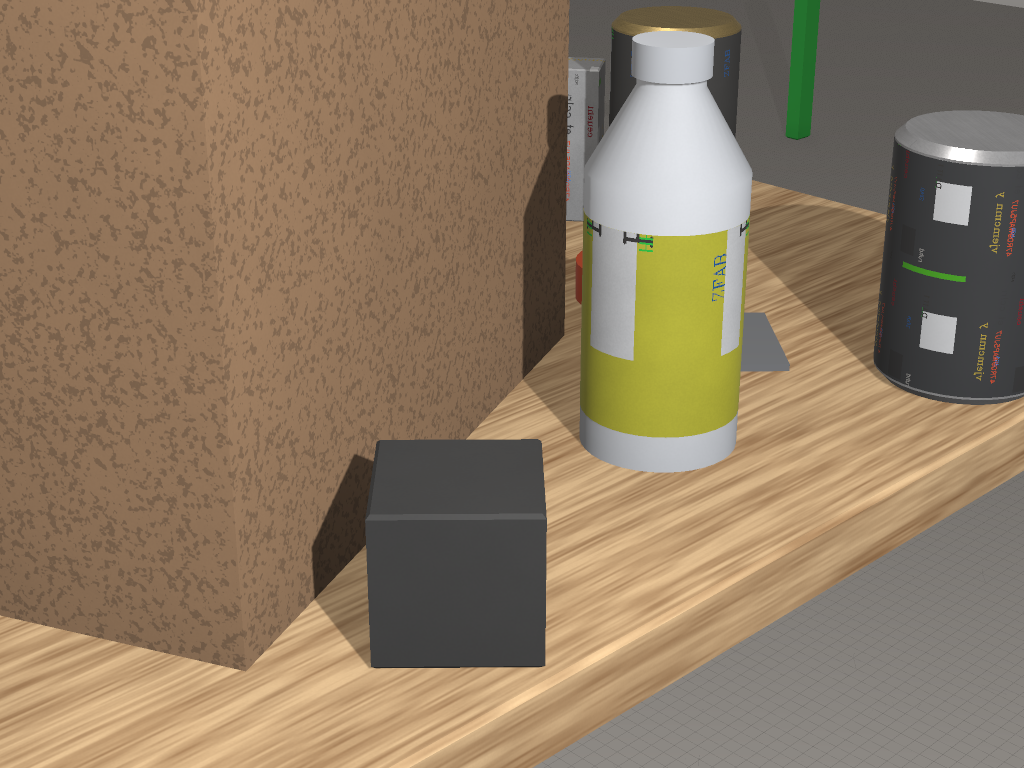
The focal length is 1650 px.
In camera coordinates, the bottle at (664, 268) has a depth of 23.9 inches.
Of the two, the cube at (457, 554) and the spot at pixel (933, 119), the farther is the spot at pixel (933, 119).
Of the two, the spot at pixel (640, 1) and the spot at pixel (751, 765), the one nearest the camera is the spot at pixel (751, 765).
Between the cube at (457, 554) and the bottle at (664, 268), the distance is 6.3 inches.
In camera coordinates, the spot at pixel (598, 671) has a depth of 20.7 inches.
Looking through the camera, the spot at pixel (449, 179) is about 24.1 inches away.
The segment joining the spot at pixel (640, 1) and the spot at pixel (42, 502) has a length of 193.1 inches.
